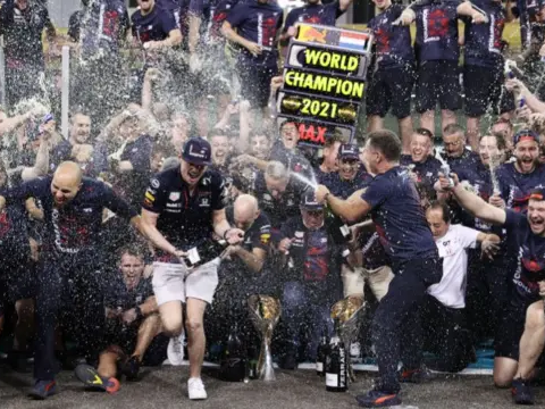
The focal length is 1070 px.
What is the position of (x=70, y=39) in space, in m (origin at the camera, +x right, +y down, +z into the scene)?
(-2.32, -1.90, 12.32)

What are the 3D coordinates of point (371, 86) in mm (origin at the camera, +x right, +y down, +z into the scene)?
(1038, -1228, 11153)

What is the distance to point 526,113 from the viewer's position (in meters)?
9.93

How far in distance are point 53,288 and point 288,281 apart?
2.10 metres

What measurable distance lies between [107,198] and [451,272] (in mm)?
2908

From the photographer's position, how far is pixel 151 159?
32.6ft

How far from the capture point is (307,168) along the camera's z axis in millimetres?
10044

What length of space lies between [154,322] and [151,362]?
0.43m

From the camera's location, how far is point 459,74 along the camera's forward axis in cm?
1087

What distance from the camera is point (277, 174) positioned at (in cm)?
963

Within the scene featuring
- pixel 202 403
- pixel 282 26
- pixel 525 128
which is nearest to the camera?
pixel 202 403

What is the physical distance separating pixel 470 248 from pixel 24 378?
150 inches

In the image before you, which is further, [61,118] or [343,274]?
[61,118]

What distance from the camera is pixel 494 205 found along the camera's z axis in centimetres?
882

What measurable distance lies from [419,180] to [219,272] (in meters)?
1.94

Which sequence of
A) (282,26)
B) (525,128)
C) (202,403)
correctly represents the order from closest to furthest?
1. (202,403)
2. (525,128)
3. (282,26)

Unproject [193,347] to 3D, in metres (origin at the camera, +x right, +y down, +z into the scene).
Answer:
(-0.60, 1.08, 8.14)

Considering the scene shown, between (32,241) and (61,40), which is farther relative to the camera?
(61,40)

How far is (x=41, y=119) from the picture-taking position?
10676 mm

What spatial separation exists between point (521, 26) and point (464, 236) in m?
3.21

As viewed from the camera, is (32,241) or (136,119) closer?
(32,241)

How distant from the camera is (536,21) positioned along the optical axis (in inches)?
432

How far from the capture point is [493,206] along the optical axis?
845 cm
